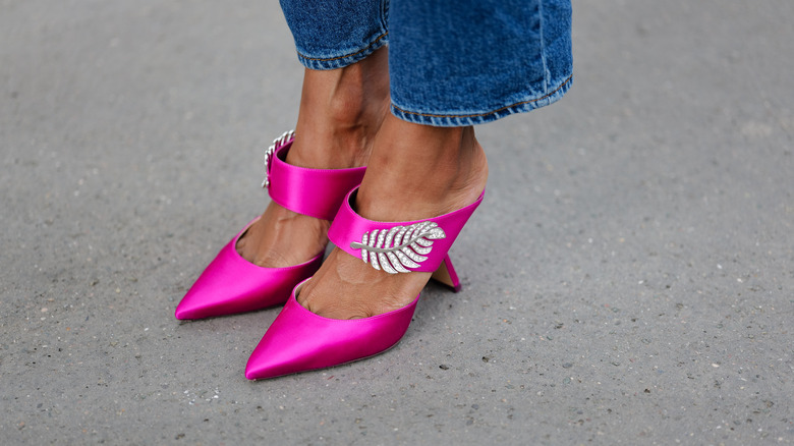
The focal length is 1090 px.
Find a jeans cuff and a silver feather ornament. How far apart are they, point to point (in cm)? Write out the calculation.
Jeans cuff: pixel (480, 116), depth ≈ 78.3 cm
Silver feather ornament: pixel (399, 245), depth ≈ 84.5 cm
Difference across the image ≈ 11.1 cm
Depth difference = 84.5 - 78.3 = 6.2 cm
Distance = sqrt(difference across the image^2 + depth difference^2) = sqrt(11.1^2 + 6.2^2) = 12.7 cm
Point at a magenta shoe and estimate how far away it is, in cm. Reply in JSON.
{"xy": [365, 333], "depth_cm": 85.8}
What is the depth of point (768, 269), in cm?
99.2
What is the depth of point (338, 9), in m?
0.86
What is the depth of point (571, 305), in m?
0.95
